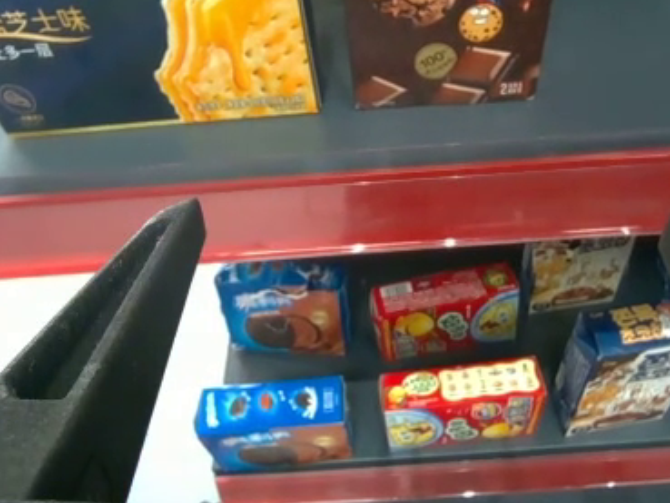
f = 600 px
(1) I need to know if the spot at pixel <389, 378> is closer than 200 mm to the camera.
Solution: no
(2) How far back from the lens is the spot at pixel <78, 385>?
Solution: ~84 mm
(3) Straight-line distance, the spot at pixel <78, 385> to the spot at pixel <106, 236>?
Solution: ~205 mm
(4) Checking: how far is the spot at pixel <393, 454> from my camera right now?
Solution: ~541 mm
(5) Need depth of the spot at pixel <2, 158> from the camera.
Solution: ~279 mm
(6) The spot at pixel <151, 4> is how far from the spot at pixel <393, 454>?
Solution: ~432 mm
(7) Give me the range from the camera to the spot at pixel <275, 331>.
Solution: ~614 mm
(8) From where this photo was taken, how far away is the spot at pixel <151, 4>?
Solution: ~241 mm
